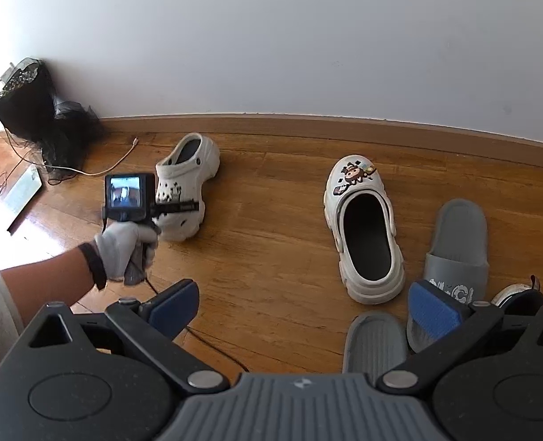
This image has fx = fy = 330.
[request] Give a pixel on any grey slides, and its distance along the optical axis in centimeters.
[reply] (454, 254), 44 centimeters
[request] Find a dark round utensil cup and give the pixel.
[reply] not in this picture
